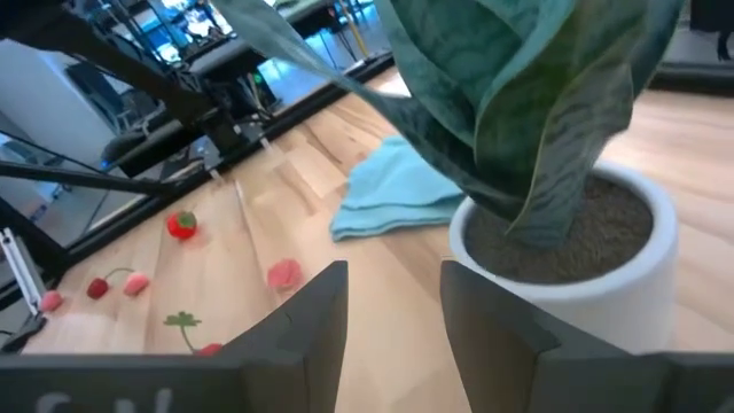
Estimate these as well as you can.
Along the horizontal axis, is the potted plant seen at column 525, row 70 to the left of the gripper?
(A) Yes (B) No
B
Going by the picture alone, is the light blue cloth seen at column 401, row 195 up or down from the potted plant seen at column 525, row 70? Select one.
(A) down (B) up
A
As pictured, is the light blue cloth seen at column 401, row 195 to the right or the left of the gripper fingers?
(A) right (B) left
A
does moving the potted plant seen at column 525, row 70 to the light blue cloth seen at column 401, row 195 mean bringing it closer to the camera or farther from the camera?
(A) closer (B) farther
B
